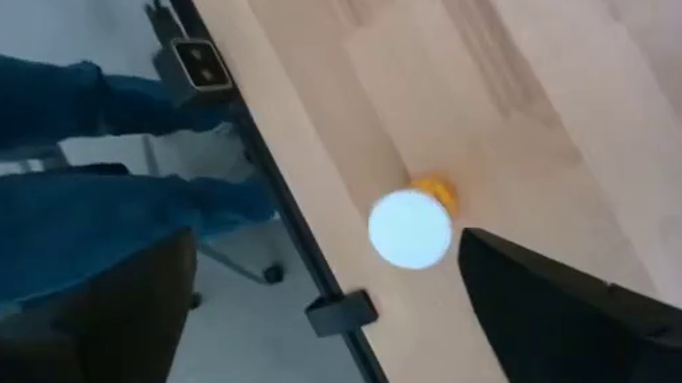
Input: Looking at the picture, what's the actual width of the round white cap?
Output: To fit around the round white cap, the fingers should spread 5cm.
